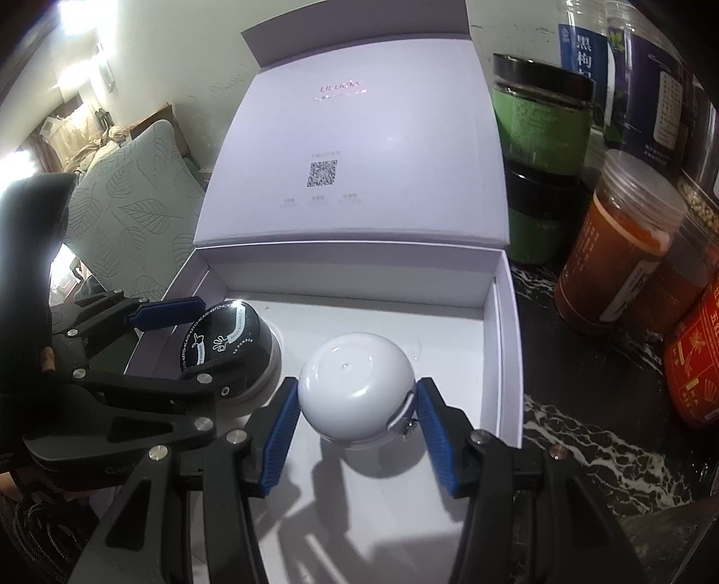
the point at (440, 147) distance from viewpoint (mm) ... 141
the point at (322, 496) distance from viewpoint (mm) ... 129
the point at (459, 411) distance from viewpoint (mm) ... 90
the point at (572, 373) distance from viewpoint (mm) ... 140
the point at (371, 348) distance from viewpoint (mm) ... 109
